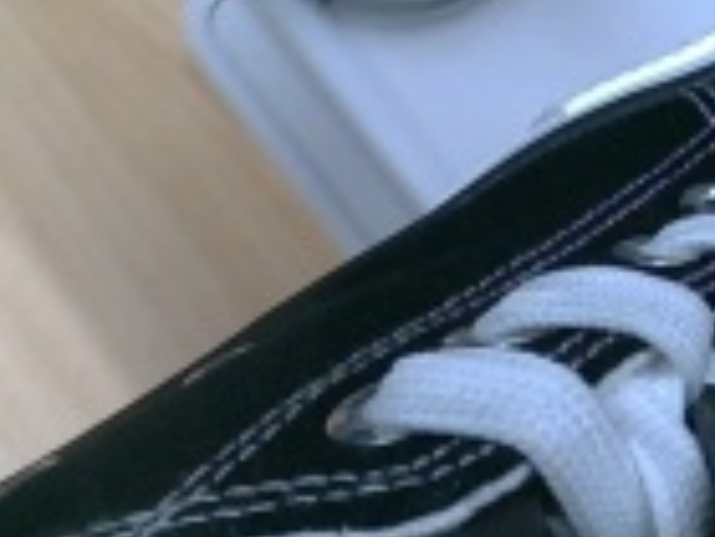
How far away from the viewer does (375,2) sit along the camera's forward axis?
0.819ft

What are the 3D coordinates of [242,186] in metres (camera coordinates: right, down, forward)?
(-0.040, -0.029, 0.423)

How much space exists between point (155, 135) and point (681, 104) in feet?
1.016

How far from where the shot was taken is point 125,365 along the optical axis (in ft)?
1.344

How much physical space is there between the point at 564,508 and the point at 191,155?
349mm

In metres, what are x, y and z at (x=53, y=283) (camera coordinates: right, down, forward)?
(-0.106, 0.007, 0.417)

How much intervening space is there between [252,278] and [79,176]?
7.2 cm

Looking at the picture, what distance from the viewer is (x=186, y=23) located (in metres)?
0.427

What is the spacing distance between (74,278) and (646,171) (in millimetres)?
316

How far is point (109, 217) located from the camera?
0.422m

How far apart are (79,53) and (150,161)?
0.048 meters

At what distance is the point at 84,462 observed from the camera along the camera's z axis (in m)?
0.095

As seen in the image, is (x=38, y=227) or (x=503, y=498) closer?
(x=503, y=498)

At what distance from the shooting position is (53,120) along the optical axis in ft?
1.410

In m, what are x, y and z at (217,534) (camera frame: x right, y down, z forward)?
(-0.011, 0.021, 0.088)

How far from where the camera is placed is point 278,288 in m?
0.414

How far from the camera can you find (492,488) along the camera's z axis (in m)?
0.089

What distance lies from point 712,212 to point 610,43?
135mm

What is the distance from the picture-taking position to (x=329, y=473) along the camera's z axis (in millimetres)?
91
